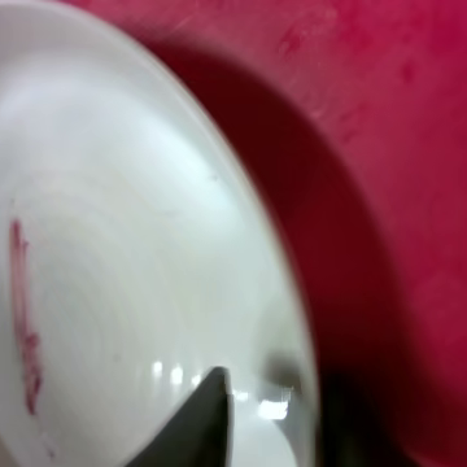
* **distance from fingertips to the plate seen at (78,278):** 0.073 meters
